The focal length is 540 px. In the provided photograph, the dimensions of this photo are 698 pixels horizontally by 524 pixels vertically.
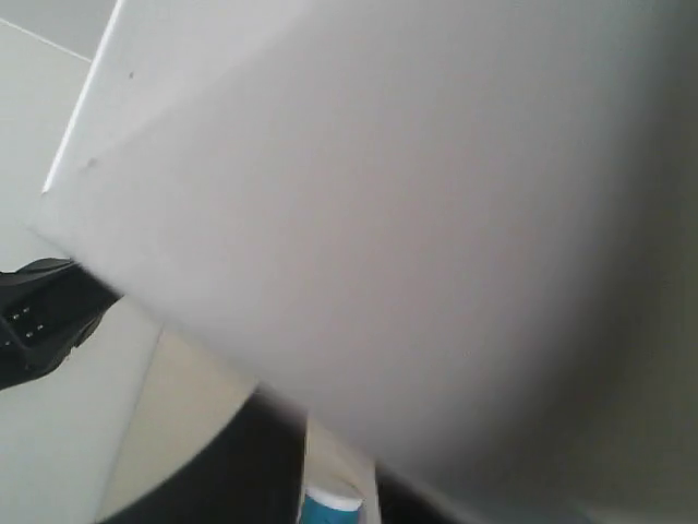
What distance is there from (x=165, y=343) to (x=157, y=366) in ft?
0.113

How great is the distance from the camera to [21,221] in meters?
0.709

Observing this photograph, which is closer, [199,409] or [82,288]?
[82,288]

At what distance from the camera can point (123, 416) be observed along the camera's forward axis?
2.722 feet

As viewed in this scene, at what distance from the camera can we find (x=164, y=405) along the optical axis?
2.343ft

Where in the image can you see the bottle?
[328, 509]

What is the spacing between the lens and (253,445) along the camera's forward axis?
0.251ft

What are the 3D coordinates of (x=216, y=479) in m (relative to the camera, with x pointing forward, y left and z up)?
(0.067, 0.016, -0.030)

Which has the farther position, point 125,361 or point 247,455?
point 125,361

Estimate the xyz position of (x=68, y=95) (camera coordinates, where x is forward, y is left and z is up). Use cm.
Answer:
(73.5, 37.8, 19.6)

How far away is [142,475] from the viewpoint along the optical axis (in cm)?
68.6

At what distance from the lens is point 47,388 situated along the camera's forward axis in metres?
0.770

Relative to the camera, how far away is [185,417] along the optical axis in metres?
0.634

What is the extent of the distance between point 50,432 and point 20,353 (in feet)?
1.926

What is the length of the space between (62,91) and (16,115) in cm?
6.5

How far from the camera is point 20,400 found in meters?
0.752

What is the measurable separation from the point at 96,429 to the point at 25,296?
613 millimetres
